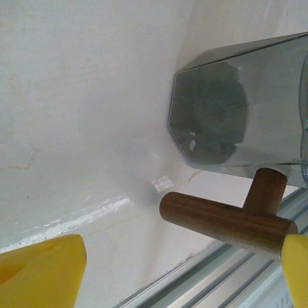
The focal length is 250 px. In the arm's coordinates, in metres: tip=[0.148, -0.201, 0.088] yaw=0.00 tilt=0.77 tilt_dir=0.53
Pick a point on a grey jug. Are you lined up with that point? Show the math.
Grey jug: at (250, 115)
Going straight down, the gripper lands at: (103, 203)
Offset right in the image ~ 0.051 m
Offset up in the image ~ 0.050 m
Image right, in the arm's axes = (cos(yaw), sin(yaw)) = (cos(0.00), sin(0.00)) = (1.000, 0.000)
Image up, in the arm's axes = (-sin(yaw), cos(yaw)) = (0.000, 1.000)
Move = offset right * image right + offset up * image up = 0.051 * (1.000, 0.000) + 0.050 * (0.000, 1.000) = (0.051, 0.050) m
New position = tip + move = (0.148, -0.201) + (0.051, 0.050) = (0.199, -0.151) m
Distance to move = sqrt(0.051**2 + 0.050**2) = 0.071 m
Lined up (within 0.02 m)? 0.071 >= 0.02, so no
